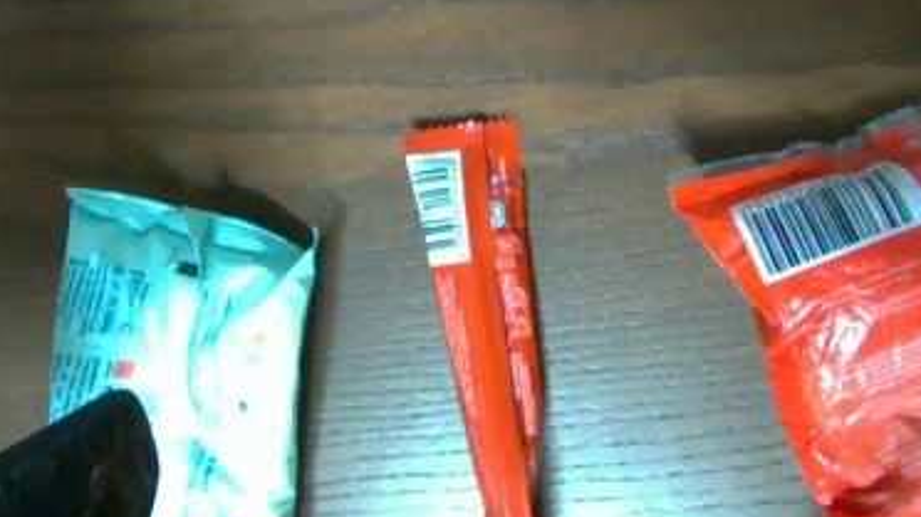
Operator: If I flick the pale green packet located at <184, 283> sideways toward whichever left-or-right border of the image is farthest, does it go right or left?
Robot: right
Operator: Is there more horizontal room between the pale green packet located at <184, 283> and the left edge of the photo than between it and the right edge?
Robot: no
